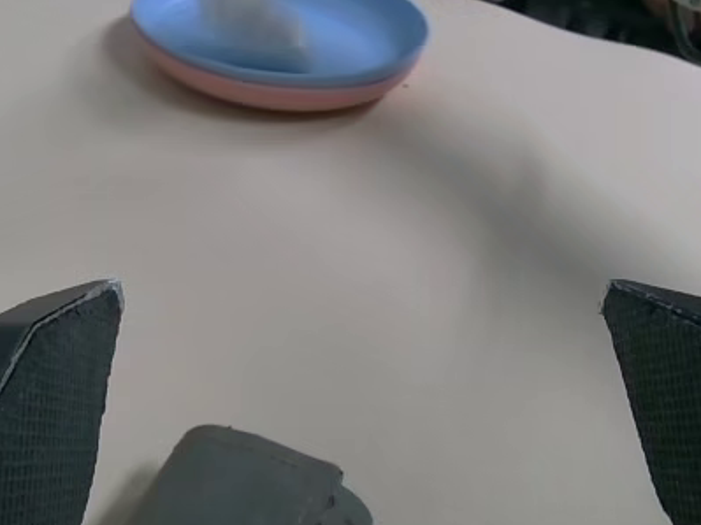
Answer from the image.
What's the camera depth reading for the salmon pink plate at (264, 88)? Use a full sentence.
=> The estimated depth of the salmon pink plate at (264, 88) from the camera is 38.4cm.
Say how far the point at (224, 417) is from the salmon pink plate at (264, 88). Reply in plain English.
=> Straight-line distance, the point at (224, 417) to the salmon pink plate at (264, 88): 20.8cm.
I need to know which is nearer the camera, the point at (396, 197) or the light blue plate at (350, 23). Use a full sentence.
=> Weighing the point at (396, 197) against the light blue plate at (350, 23) for camera distance, the nearer is the point at (396, 197).
